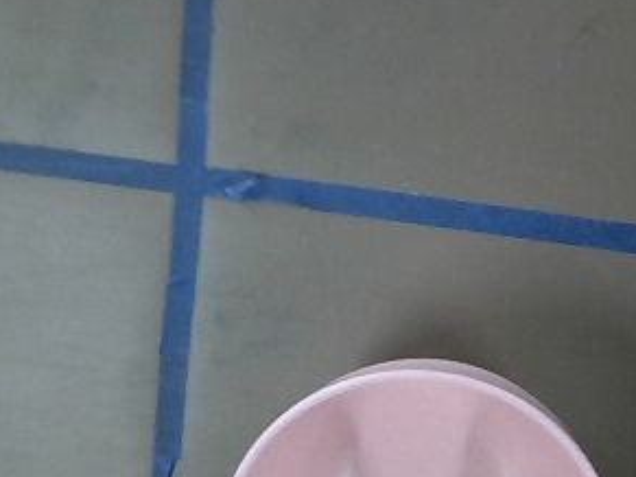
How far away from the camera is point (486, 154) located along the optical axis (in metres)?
0.324

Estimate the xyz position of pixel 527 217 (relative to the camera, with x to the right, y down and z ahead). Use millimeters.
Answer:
(68, -7, 326)

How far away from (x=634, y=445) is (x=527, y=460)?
0.131 ft

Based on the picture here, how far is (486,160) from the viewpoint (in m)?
0.325

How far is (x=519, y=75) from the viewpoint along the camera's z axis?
1.041 ft

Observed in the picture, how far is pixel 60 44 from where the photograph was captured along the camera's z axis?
0.344 m

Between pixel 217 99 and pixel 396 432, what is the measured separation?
0.126m

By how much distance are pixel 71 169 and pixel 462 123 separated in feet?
0.428

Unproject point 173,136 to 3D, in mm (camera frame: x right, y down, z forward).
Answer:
(-46, -33, 343)

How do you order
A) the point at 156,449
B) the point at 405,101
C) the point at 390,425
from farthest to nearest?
the point at 156,449 > the point at 390,425 > the point at 405,101

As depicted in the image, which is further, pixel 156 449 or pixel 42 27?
pixel 156 449

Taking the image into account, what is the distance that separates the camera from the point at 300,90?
332 millimetres

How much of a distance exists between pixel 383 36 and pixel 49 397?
172 mm

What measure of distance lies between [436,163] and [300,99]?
0.048 m

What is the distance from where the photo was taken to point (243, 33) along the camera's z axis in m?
0.332

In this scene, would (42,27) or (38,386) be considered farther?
(38,386)

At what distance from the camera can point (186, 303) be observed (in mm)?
355

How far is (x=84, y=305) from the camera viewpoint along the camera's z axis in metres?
0.362

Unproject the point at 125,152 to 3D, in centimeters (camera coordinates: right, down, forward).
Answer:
(-6.2, -2.8, 34.8)

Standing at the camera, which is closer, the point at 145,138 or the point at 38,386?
the point at 145,138

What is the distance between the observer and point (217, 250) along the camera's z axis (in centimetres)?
34.9

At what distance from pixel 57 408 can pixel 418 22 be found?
7.24 inches

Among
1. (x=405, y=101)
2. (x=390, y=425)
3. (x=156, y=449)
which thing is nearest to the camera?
(x=405, y=101)
